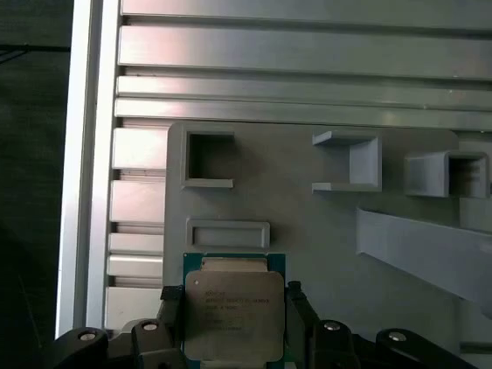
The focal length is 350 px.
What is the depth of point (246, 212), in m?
0.253
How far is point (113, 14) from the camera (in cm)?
26.8
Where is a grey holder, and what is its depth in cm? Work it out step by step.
Pixel: (461, 177)
Opposite edges: (446, 197), (447, 151)
Span in the image = sqrt((447 - 446)^2 + (197 - 151)^2) = 46 px
True span: about 2.9 cm
Depth = focal length * true span / span in the image = 350 * 2.9 / 46 = 22.1 cm
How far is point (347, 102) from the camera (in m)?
0.265
